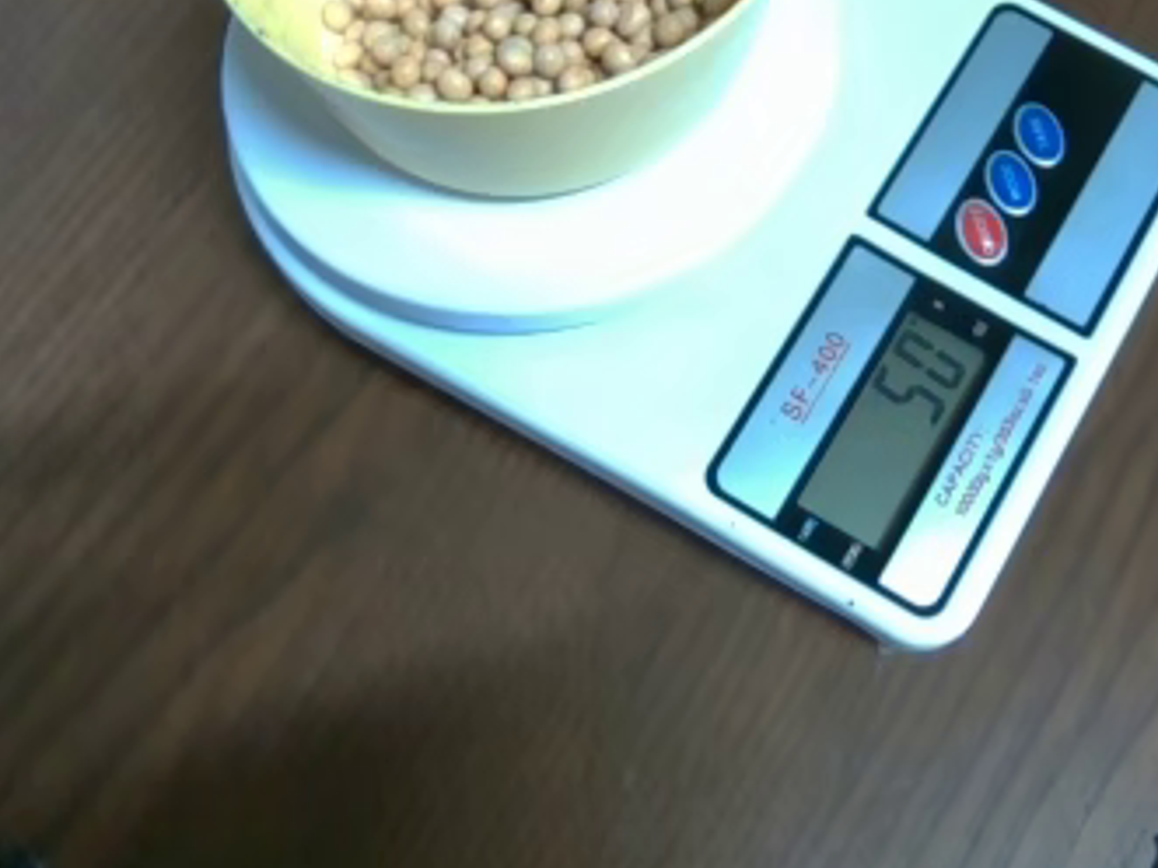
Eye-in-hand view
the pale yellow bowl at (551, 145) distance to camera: 21.4 cm
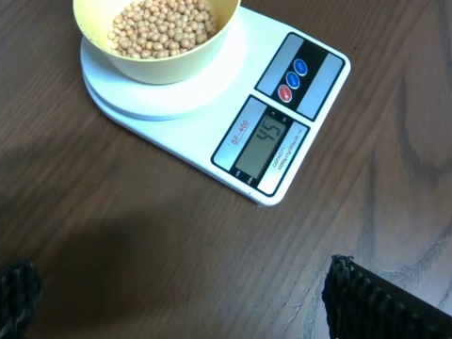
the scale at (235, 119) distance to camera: 24.7 cm
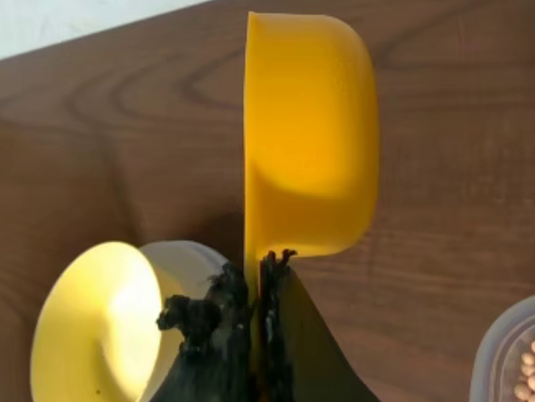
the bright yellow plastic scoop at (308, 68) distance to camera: 10.4 cm
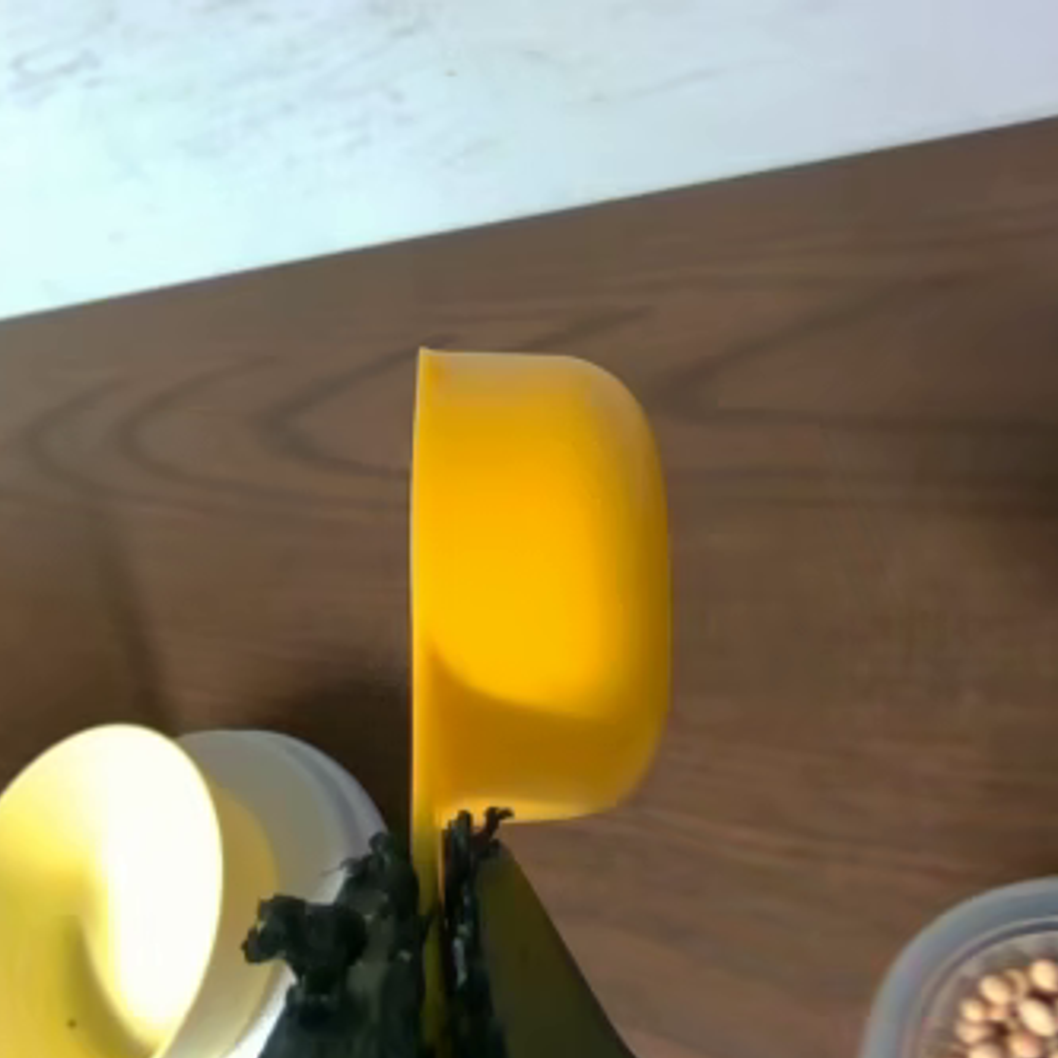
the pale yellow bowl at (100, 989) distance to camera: 35.3 cm
